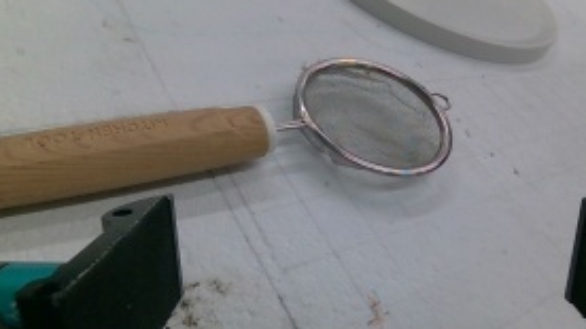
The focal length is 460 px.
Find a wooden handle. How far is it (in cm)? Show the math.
Position in the image: (52, 164)
Endpoints: (67, 128), (79, 195)
Size in the image = √((79 − 67)² + (195 − 128)²) = 68 px
True size ≈ 2.0 cm
Depth = focal length × true size ÷ size in the image = 460 × 2.0 ÷ 68 = 13.5 cm
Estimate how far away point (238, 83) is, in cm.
20.1
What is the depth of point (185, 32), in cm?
21.3
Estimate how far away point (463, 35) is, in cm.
28.4
